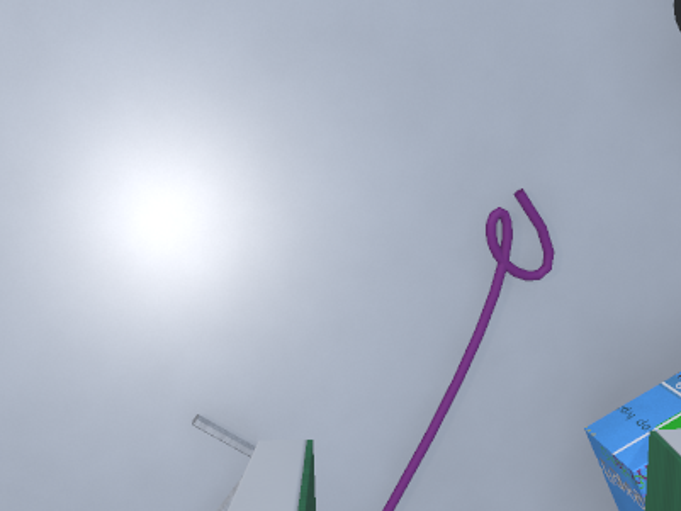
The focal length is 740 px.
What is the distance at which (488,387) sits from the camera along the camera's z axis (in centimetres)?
27.9

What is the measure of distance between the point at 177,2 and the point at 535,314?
0.164m

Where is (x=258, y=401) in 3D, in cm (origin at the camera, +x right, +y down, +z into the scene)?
(-2.9, 5.1, 26.0)

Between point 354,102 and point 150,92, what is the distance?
63 mm

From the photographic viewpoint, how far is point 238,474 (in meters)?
0.265

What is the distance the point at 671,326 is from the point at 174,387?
19.2 centimetres

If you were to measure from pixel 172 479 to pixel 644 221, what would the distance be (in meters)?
0.196

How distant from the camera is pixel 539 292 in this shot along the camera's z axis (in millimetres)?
274

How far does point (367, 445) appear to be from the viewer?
0.274m

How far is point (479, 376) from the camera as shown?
277 millimetres

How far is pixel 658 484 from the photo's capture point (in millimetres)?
138

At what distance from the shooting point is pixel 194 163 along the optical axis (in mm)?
235

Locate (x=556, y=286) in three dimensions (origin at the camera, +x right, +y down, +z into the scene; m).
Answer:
(0.080, 0.011, 0.274)

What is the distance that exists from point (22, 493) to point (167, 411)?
54 mm

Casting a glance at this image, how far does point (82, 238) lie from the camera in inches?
9.16

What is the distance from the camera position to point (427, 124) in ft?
0.814

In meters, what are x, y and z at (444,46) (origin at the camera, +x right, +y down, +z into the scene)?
(0.034, -0.068, 0.243)
